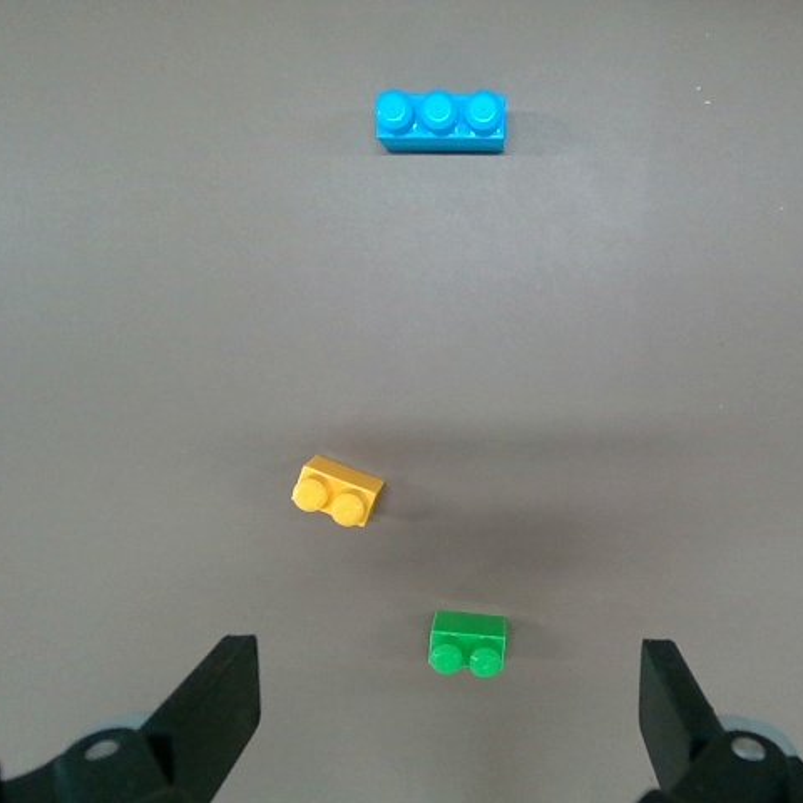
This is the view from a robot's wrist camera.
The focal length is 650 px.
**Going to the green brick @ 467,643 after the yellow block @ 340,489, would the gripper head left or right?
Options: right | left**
right

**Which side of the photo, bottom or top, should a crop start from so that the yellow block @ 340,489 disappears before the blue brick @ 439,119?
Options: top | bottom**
bottom

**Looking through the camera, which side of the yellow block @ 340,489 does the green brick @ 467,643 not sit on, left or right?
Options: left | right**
left

